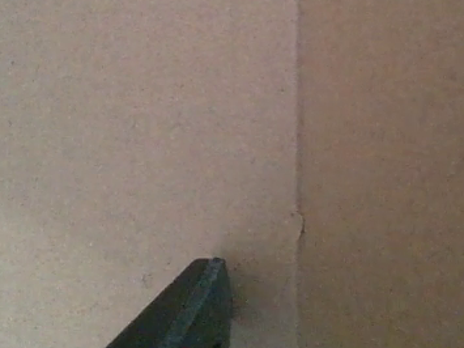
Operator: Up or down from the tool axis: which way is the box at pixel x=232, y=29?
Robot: up
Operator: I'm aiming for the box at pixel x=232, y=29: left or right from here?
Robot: left
